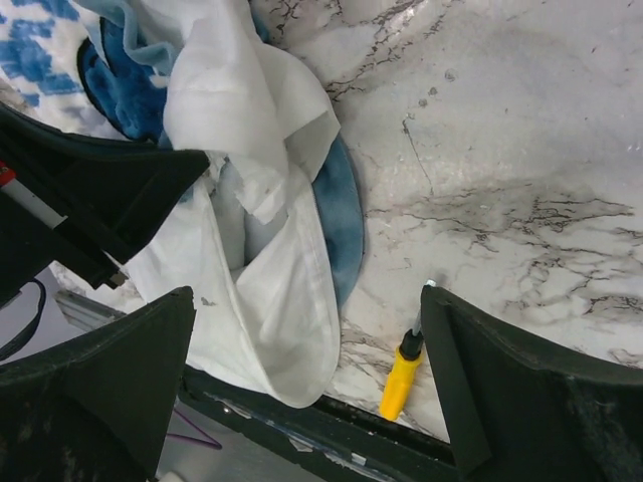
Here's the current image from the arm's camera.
Of the point at (218, 269) and the pillowcase at (261, 201), the one sitting further away is the point at (218, 269).
The picture puts the screwdriver at (402, 377) at a depth of 0.283 m.
In this photo, of the point at (309, 228) and the point at (432, 171), the more distant one is the point at (309, 228).
From the lens, the point at (395, 172) is about 0.228 m away.
The point at (351, 112) lies at roughly 0.227 m from the camera.
